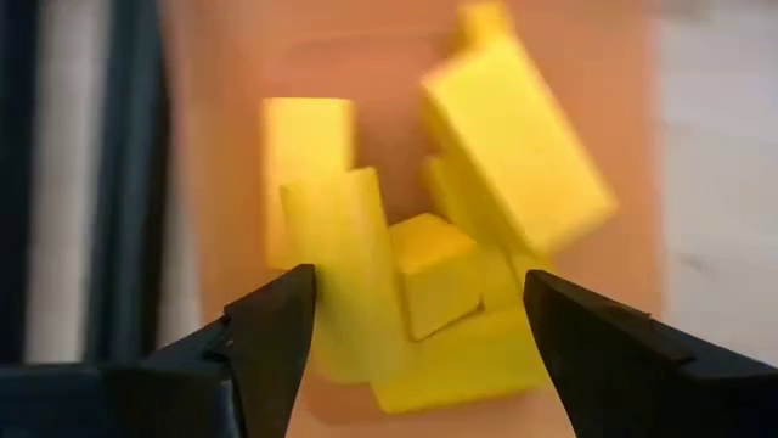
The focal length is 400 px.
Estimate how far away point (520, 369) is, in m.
0.132
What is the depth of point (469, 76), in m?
0.114
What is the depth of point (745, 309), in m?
0.181
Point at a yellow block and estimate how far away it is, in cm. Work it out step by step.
Position in the image: (336, 223)
Edges: (327, 179), (367, 379)
Span in pixels = √((367 − 327)² + (379 − 179)²) = 204 px
Physical span ≈ 5.9 cm
Distance = focal length × physical span ÷ span in pixels = 400 × 5.9 ÷ 204 = 11.6 cm
